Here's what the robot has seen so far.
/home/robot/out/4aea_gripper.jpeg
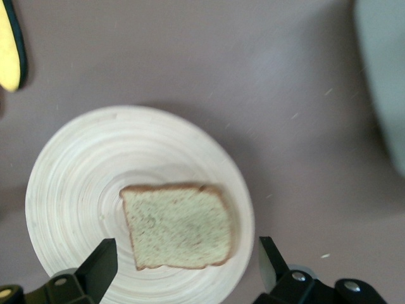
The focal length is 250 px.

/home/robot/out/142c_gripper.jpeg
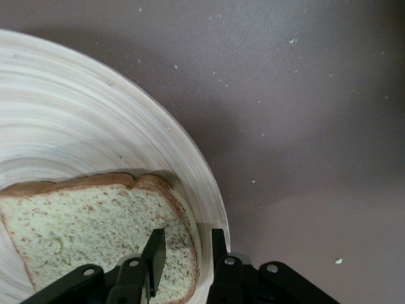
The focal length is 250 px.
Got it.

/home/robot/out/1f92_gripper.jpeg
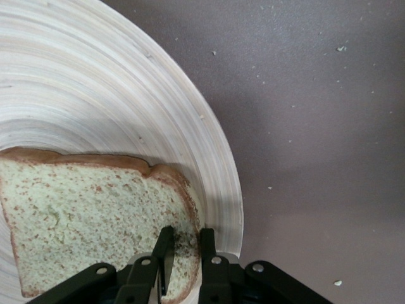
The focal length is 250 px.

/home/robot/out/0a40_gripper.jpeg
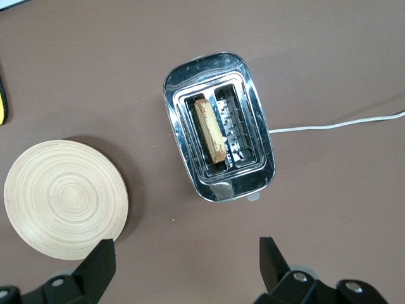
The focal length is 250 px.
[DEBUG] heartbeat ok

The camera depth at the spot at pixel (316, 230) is 61.8 cm.
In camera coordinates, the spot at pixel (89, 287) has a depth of 11.7 cm.
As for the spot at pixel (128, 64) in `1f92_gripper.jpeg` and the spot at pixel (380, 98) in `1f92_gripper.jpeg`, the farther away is the spot at pixel (380, 98) in `1f92_gripper.jpeg`.
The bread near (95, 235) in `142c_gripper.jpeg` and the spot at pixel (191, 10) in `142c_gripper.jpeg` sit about 17.1 cm from each other.
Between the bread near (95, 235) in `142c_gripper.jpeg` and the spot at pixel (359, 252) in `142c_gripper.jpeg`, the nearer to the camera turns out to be the bread near (95, 235) in `142c_gripper.jpeg`.
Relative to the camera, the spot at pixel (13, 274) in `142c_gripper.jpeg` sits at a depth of 21.3 cm.
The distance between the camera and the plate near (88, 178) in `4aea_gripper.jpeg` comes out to 33.4 cm.
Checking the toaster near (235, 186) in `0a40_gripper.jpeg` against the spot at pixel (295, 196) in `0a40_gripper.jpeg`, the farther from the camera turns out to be the spot at pixel (295, 196) in `0a40_gripper.jpeg`.
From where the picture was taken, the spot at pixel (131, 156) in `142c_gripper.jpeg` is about 16.8 cm away.
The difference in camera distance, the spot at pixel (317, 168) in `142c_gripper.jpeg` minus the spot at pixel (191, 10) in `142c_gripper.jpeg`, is 2.9 cm.
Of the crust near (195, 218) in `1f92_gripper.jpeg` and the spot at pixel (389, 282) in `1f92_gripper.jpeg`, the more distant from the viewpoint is the spot at pixel (389, 282) in `1f92_gripper.jpeg`.
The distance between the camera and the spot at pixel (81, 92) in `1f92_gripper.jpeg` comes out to 14.9 cm.
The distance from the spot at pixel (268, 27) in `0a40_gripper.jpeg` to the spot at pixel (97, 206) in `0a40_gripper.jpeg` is 59.3 cm.
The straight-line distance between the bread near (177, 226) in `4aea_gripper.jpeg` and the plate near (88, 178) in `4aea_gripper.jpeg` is 14.0 cm.
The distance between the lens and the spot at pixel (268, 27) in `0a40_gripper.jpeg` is 55.1 cm.
